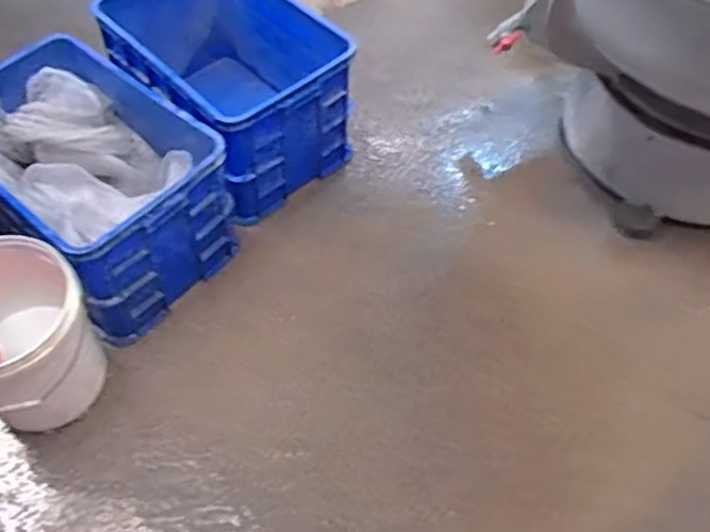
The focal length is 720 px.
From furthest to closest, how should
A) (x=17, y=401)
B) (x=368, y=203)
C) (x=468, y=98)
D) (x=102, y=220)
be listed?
(x=468, y=98) → (x=368, y=203) → (x=102, y=220) → (x=17, y=401)

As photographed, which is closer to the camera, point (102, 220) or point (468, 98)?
point (102, 220)

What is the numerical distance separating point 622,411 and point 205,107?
1.21 m

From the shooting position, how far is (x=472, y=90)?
232.2 centimetres

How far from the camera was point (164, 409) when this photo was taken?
5.359 feet

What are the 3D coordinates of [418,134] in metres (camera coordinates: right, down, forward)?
(0.191, -0.400, 2.178)

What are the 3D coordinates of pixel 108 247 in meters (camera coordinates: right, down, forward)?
(-0.509, -0.039, 1.456)

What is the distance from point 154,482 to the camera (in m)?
1.54

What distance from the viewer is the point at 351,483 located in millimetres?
1569

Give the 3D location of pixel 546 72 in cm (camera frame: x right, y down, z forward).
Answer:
(63.7, -64.7, 241.6)

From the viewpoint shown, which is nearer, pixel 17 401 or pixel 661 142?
pixel 17 401

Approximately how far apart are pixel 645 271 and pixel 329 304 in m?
0.84

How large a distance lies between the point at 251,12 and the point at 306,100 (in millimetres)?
538

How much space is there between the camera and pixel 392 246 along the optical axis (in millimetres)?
1953

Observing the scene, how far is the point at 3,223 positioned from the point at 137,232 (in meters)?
0.28

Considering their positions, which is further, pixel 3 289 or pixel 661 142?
pixel 661 142

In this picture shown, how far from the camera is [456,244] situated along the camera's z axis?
1.97 meters

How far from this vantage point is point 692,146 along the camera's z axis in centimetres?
183.7

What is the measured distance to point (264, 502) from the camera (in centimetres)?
153.4

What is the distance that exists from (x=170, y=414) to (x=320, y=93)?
85.8cm

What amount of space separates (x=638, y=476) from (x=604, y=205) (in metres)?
0.76

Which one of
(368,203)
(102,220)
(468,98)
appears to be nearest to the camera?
(102,220)

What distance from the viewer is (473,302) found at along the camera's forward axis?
186.4 cm
